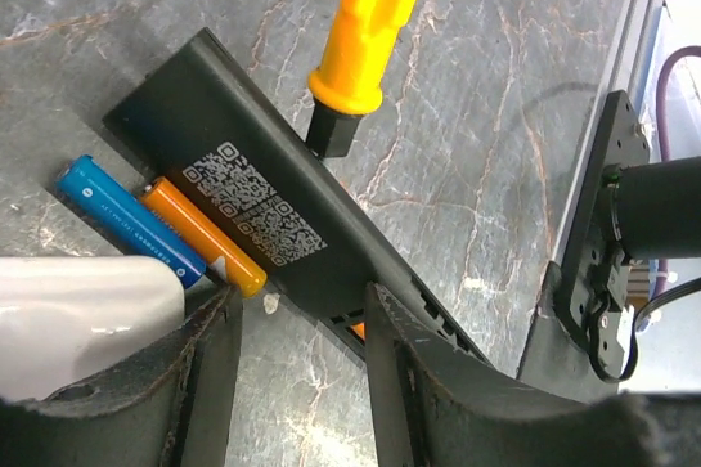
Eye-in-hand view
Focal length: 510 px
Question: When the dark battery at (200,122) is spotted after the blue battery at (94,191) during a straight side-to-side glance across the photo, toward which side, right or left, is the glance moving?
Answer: right

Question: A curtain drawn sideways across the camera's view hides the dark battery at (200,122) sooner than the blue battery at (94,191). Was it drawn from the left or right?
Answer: right

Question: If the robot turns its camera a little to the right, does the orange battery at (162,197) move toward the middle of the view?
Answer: no

